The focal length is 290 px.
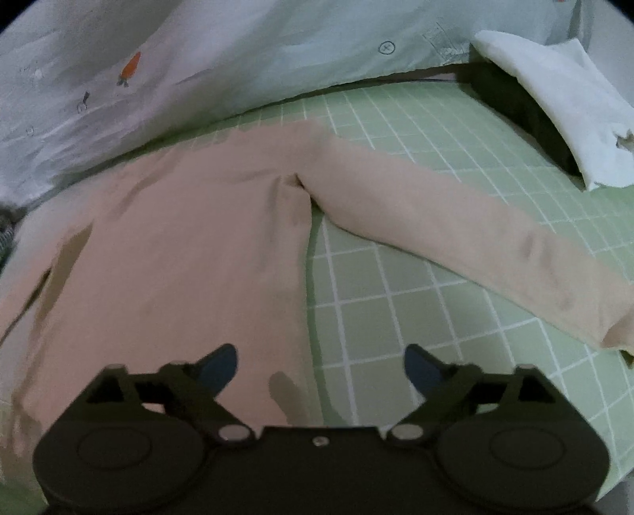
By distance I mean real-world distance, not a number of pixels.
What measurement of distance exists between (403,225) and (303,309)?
0.372 feet

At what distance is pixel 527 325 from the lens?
173mm

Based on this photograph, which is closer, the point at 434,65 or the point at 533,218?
the point at 533,218

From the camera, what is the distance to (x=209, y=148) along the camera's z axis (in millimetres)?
380

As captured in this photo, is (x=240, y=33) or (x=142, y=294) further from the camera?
(x=240, y=33)

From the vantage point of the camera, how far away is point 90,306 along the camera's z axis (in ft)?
0.751

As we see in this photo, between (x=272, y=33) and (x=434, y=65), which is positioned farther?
(x=434, y=65)

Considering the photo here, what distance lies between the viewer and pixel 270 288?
219 mm

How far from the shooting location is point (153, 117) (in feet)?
1.242

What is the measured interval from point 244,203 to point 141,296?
0.139 m

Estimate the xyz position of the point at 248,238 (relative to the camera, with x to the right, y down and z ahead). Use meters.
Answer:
(-0.066, -0.022, 0.253)

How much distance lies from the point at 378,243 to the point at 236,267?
0.120 m

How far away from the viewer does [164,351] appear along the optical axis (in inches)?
7.56

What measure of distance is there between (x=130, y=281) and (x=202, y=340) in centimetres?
11.9

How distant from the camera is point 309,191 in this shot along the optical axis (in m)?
0.285

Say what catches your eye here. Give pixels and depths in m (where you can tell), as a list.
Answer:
- white folded cloth (555,103)
- sheet (416,309): 0.196 m

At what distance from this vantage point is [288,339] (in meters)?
0.192

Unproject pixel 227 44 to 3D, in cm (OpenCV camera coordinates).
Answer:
(-14.0, -32.2, 31.8)
